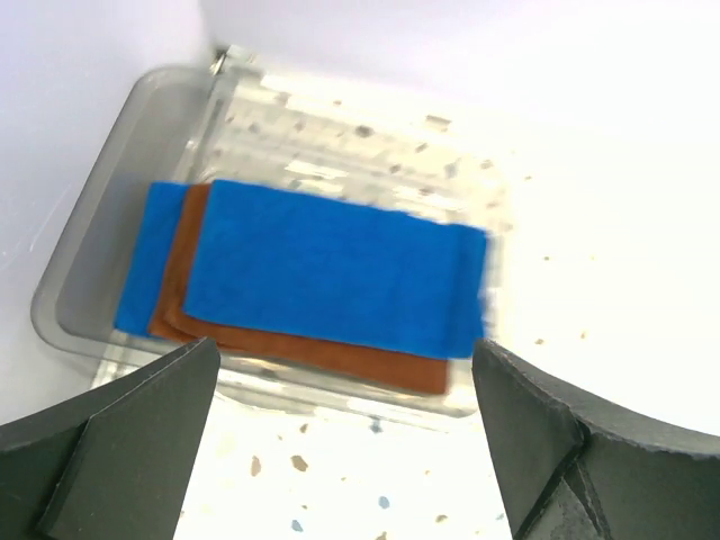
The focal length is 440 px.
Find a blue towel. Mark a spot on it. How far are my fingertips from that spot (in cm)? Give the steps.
Where the fingertips would meet: at (342, 346), depth: about 14.8 cm
Blue towel: at (288, 263), depth: about 43.4 cm
Forward = object depth - fingertip depth = 43.4 - 14.8 = 28.6 cm
Right of the fingertips: about -7.0 cm
Down from the fingertips: about -3.4 cm
Straight-line distance = sqrt(forward^2 + right^2 + down^2) = sqrt(28.6^2 + (-7.0)^2 + (-3.4)^2) = 29.6 cm
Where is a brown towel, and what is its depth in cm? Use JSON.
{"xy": [401, 370], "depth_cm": 43.7}
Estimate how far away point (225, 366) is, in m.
0.45
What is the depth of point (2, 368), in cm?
34.8
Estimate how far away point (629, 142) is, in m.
0.62
